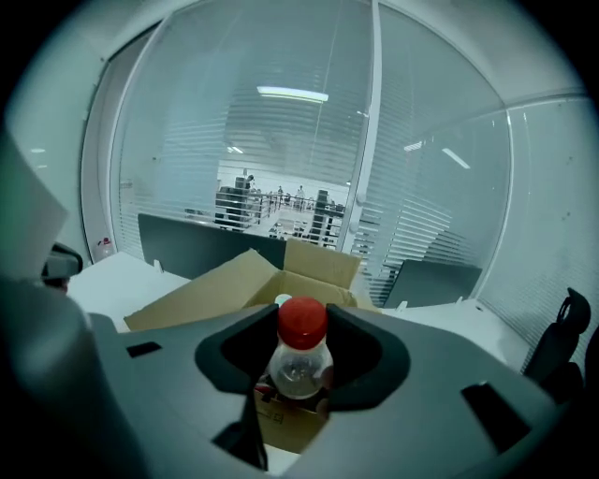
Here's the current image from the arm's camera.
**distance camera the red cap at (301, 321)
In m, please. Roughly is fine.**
0.09

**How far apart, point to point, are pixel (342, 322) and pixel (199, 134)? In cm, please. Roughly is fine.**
67

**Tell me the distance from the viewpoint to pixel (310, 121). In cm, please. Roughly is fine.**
39

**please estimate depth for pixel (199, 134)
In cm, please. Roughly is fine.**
40

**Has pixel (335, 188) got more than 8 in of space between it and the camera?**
Yes

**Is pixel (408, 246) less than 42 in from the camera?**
Yes

